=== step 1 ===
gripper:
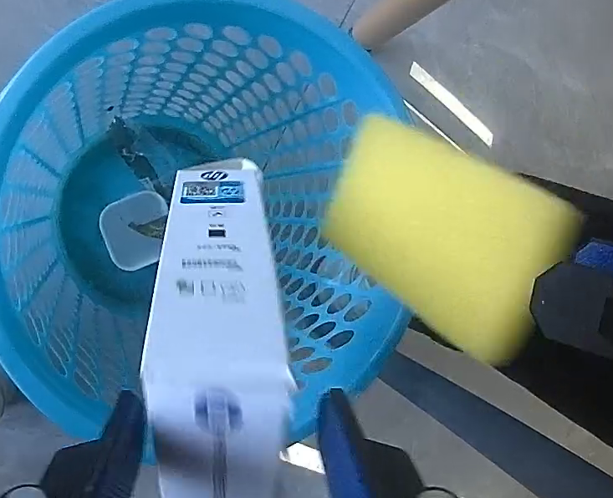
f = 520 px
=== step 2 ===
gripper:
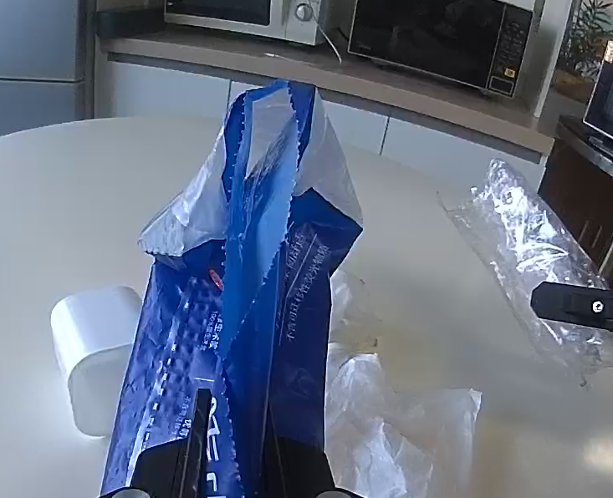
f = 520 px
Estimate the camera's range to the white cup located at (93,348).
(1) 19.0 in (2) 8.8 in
2
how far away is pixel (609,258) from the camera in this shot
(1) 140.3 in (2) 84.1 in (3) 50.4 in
3
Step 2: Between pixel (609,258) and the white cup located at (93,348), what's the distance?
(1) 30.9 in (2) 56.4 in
2
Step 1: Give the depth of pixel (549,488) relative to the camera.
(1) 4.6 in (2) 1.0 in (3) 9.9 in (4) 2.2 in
3
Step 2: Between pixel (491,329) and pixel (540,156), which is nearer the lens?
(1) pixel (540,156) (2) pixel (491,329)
2
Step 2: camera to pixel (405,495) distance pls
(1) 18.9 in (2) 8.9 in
2
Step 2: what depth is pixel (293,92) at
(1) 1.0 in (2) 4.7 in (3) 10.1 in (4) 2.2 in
2
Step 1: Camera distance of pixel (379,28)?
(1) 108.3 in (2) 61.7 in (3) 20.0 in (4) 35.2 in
3
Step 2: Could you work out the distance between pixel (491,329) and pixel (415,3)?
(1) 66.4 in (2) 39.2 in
2
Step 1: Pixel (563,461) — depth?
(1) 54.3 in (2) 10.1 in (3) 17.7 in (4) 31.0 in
2
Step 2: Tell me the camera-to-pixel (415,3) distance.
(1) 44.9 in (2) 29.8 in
1
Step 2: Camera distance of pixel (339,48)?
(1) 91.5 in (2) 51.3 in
2
